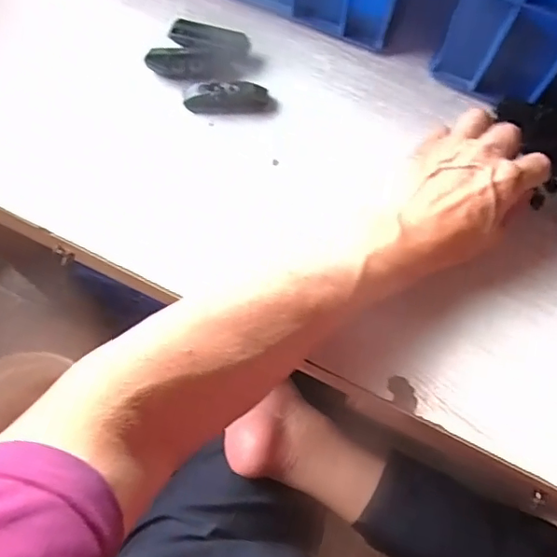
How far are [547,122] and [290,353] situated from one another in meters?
0.32

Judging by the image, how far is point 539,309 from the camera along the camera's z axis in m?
0.40

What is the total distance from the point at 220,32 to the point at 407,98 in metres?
0.17

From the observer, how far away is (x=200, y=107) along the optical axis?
0.45m

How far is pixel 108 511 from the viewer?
0.23 metres

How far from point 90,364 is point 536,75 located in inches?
15.77

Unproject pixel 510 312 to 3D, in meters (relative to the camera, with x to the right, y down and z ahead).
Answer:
(0.178, 0.026, 0.401)

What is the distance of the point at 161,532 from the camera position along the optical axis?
503 millimetres

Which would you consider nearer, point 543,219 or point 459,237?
point 459,237

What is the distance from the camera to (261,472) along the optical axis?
0.51 metres

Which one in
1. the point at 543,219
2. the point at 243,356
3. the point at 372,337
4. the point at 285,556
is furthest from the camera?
the point at 285,556

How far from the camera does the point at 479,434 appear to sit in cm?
37.3

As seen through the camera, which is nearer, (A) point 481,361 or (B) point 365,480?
(A) point 481,361

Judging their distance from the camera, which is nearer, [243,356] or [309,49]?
[243,356]

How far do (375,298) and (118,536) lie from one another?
212mm

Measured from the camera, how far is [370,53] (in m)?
0.48

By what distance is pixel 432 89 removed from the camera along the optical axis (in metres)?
0.47

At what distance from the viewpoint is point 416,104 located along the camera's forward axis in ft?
1.51

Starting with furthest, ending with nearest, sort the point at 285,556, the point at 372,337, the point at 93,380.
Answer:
the point at 285,556
the point at 372,337
the point at 93,380

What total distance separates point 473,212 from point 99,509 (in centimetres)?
29.4

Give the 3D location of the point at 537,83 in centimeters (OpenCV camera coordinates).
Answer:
(21.4, -16.1, 43.1)

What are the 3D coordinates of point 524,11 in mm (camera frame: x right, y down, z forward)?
(177, -192, 376)

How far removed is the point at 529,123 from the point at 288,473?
39.5cm
